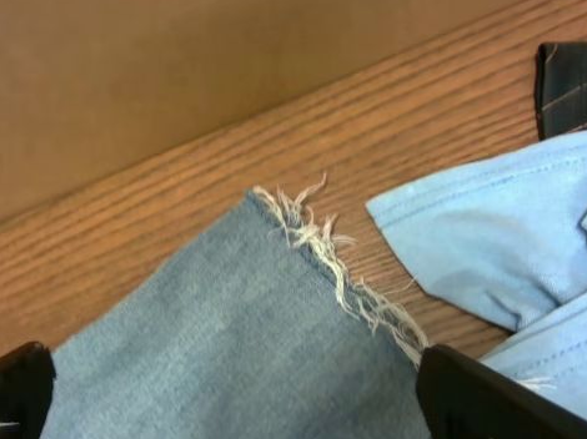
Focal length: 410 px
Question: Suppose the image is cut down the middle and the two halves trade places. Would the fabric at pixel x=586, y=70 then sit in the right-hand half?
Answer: no

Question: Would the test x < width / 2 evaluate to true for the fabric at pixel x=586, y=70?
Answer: no

